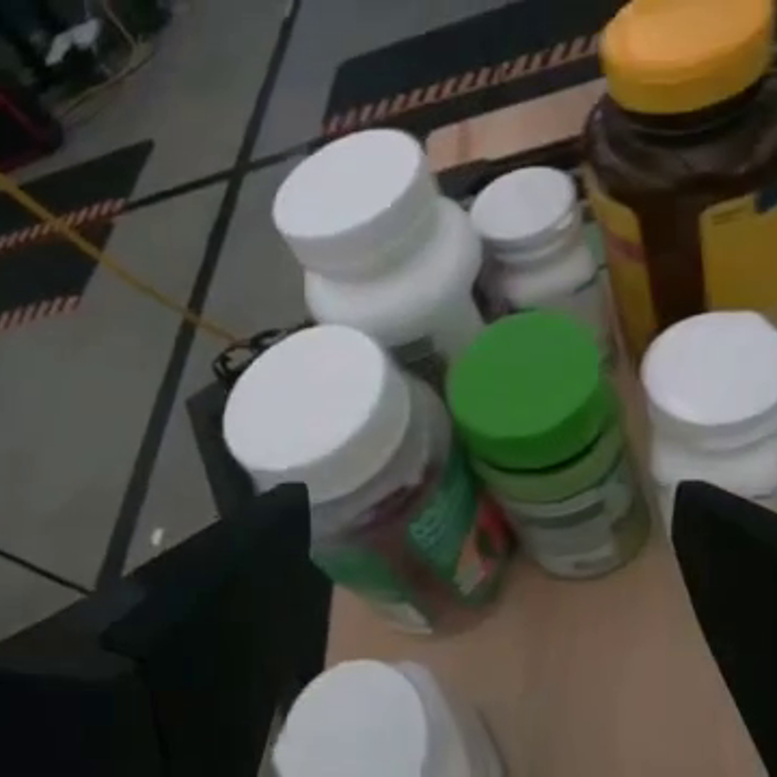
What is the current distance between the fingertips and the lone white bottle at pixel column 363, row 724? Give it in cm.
Approx. 8.7 cm

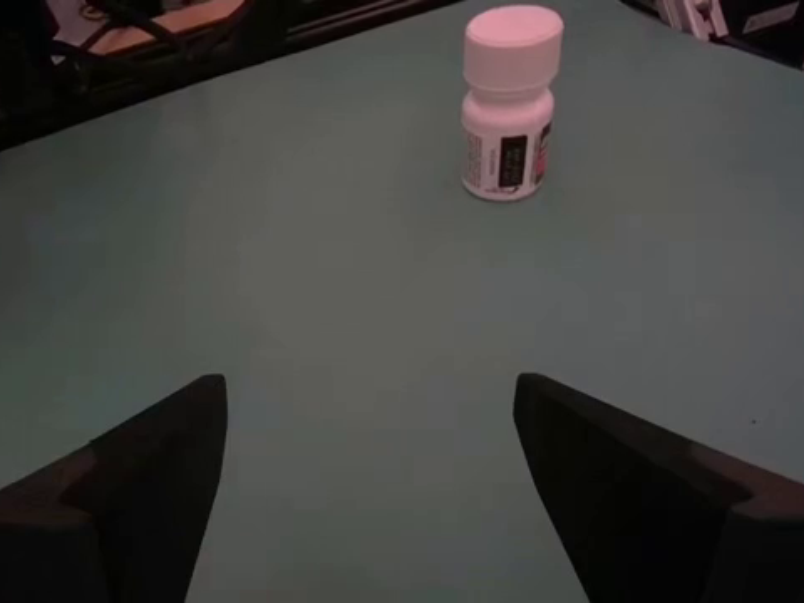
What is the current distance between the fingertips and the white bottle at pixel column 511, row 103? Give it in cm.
Approx. 14.0 cm

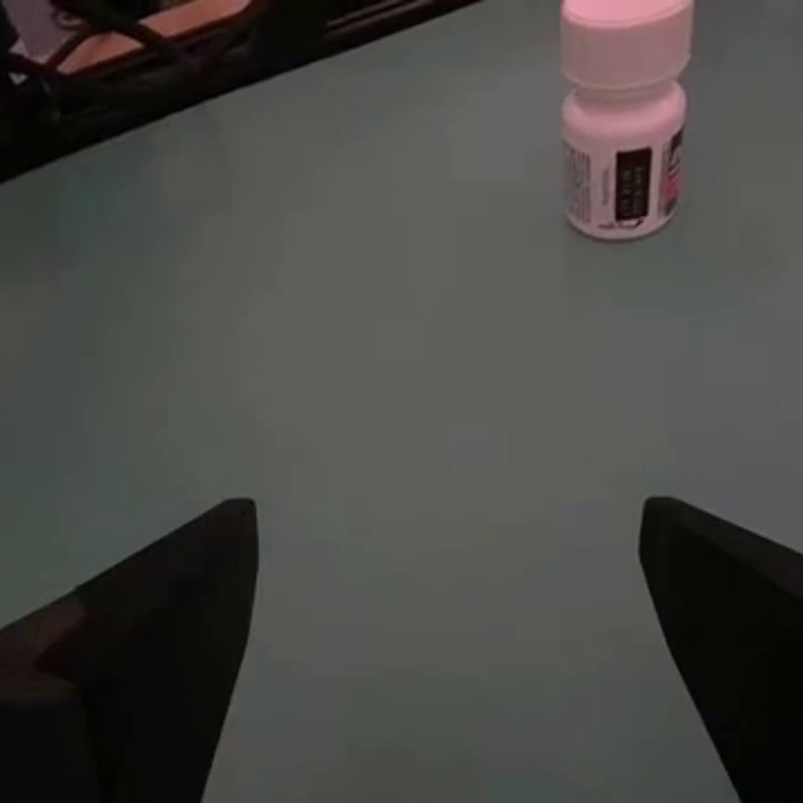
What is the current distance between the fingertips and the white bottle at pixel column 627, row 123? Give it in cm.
Approx. 14.0 cm

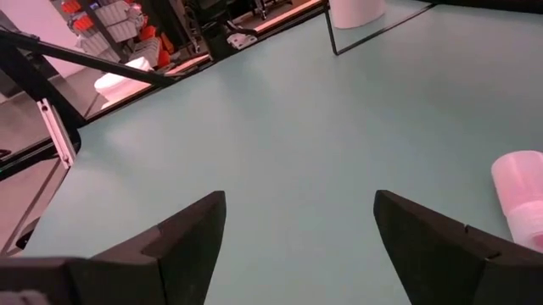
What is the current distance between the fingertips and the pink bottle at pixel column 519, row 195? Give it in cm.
Approx. 15.8 cm

